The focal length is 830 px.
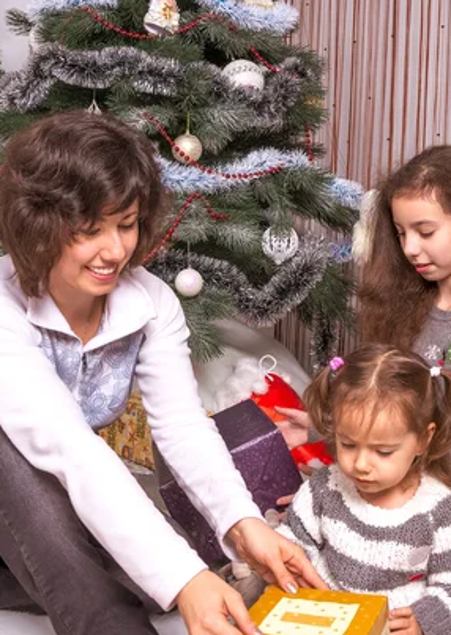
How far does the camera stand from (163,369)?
1351 mm

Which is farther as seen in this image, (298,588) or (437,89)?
(437,89)

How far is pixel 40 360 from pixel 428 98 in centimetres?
163

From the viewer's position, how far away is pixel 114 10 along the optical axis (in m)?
2.04

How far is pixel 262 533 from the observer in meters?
1.12

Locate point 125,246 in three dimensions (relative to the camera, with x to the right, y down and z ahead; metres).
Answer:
(-0.14, -0.10, 1.22)

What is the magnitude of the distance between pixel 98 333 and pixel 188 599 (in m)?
0.47

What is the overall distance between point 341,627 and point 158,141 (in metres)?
1.42

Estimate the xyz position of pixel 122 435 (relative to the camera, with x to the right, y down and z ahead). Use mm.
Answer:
(-268, 307, 2173)

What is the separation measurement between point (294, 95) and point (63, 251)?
3.45ft

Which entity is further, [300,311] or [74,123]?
[300,311]

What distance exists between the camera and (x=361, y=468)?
1144mm

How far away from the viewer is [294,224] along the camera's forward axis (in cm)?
216

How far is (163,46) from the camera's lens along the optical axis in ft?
6.48

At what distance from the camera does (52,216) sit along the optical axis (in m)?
1.16

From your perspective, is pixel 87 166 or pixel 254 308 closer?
pixel 87 166

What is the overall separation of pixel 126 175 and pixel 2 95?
3.55ft

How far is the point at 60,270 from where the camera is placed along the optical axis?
48.0 inches

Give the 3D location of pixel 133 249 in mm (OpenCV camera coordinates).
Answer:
(-139, -102, 1269)

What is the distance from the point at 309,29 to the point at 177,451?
1877mm

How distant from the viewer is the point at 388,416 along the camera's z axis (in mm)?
1147

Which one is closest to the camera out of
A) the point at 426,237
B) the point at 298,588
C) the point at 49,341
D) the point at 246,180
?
the point at 298,588

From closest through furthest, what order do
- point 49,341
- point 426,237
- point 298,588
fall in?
1. point 298,588
2. point 49,341
3. point 426,237
